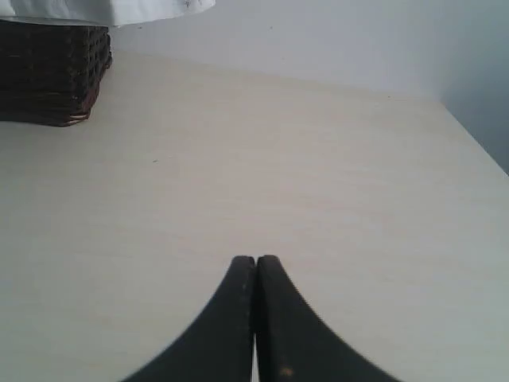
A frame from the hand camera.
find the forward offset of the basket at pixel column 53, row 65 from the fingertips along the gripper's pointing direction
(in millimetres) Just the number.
351
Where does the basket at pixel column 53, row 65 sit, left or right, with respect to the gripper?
left
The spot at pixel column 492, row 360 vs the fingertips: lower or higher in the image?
lower
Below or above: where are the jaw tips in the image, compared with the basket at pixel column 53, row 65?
below
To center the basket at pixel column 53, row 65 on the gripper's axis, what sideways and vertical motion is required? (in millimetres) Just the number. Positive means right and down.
(-215, -32)
